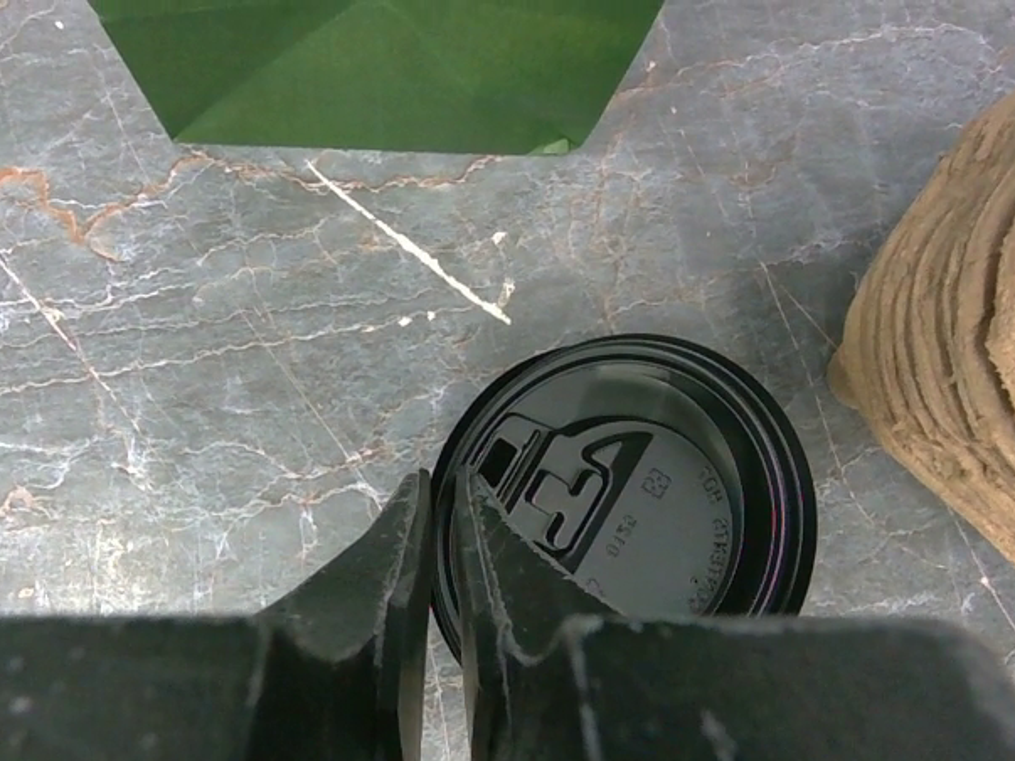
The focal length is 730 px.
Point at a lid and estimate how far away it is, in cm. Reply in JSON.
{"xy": [650, 489], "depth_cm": 17.5}
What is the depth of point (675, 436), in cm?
17.4
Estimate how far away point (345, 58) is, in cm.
16.0
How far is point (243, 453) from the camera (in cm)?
18.4
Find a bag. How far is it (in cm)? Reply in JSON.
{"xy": [381, 68], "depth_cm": 16.3}
